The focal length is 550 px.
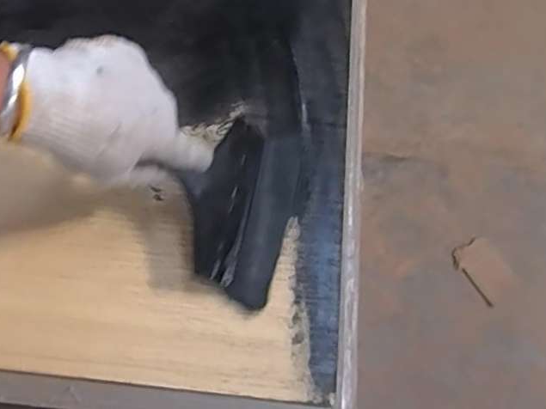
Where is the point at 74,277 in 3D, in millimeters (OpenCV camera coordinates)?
(-183, 68, 502)

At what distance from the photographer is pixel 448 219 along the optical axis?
1531 millimetres

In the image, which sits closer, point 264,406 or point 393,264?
point 264,406

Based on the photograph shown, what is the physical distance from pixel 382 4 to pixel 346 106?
50.68 inches

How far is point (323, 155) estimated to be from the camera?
56.3 cm

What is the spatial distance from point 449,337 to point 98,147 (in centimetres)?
124.6

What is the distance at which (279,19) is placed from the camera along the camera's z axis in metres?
0.623

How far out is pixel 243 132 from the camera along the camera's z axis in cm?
53.8

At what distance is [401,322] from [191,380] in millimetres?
1046

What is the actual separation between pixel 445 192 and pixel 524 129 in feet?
0.941

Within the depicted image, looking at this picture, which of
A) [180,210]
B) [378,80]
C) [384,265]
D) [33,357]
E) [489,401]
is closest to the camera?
[33,357]

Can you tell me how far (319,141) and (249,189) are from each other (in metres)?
0.098

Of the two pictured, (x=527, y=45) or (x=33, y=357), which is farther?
(x=527, y=45)

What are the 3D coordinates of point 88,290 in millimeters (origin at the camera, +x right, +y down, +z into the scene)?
(-169, 79, 499)

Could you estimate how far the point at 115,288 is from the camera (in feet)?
1.642

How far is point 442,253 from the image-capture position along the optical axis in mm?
1497

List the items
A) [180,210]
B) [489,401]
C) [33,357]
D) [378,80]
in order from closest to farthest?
1. [33,357]
2. [180,210]
3. [489,401]
4. [378,80]

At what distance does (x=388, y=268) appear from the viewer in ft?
4.868

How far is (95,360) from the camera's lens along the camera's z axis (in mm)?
476

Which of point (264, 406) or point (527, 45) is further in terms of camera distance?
point (527, 45)

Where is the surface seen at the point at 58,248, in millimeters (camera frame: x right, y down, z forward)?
(-202, 42, 512)

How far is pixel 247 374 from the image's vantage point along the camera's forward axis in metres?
0.483

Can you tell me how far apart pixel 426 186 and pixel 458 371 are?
1.622 ft
